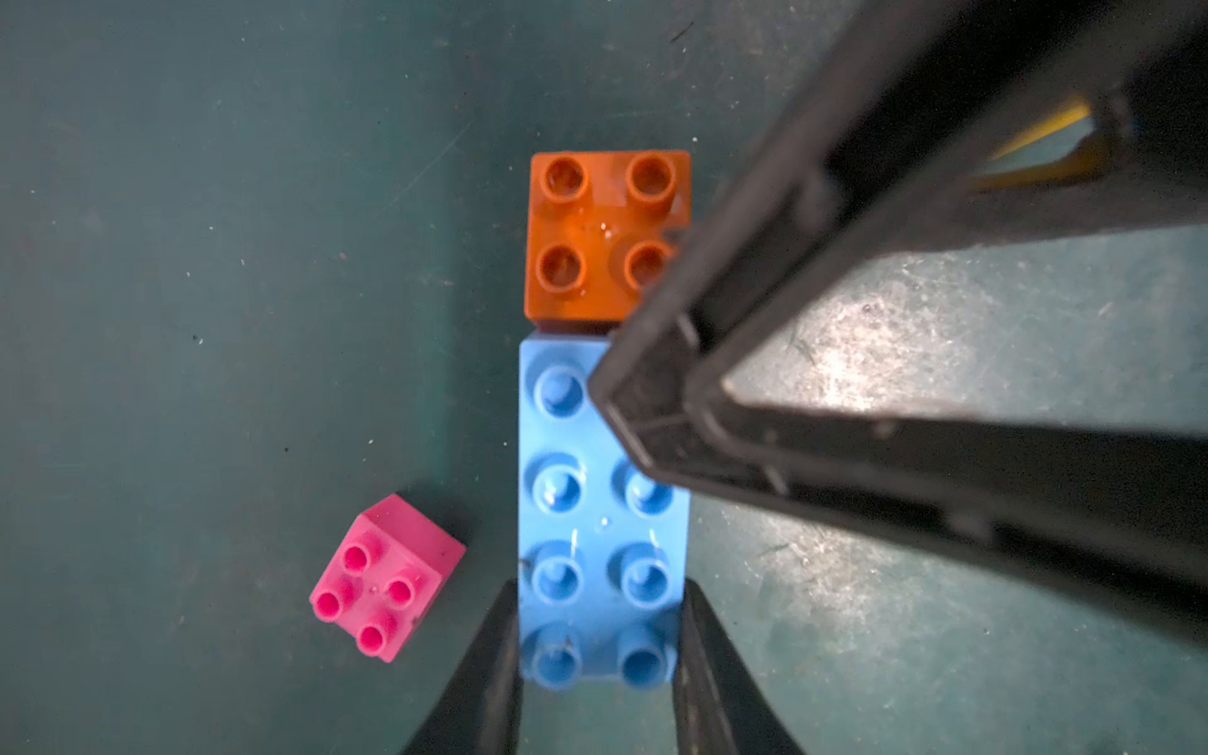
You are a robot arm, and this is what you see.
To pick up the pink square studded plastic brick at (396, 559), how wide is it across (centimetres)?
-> 3.1 centimetres
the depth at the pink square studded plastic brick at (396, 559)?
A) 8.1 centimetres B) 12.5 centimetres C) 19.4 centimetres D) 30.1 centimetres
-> B)
